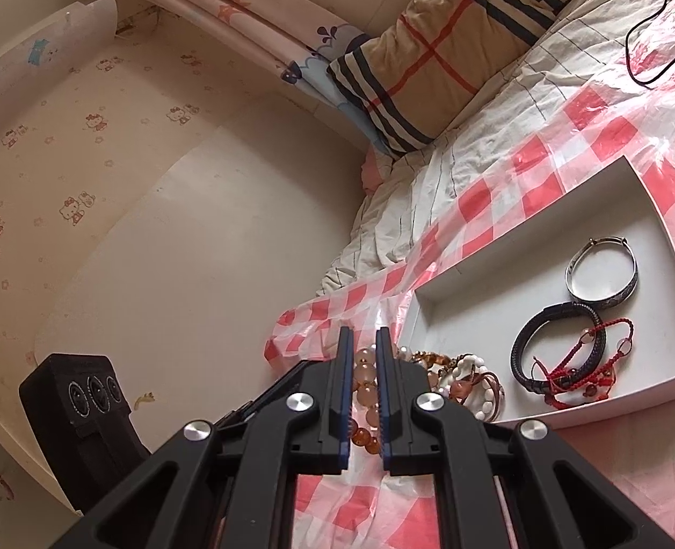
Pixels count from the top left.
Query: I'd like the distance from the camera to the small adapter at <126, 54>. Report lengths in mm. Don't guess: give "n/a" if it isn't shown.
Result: n/a
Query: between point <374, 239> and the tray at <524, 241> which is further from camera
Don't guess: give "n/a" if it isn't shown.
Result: point <374, 239>
